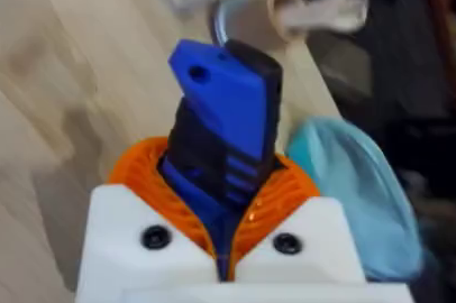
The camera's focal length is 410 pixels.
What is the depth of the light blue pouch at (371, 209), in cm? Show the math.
Actual size ≈ 21.7 cm
Edge pixels: (312, 119), (414, 276)
Apparent size = √((414 - 312)² + (276 - 119)²) = 187 px
Depth = focal length × actual size / apparent size = 410 × 21.7 / 187 = 47.6 cm
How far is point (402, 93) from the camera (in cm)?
248.9
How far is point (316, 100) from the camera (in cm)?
50.2
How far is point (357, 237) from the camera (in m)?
0.464
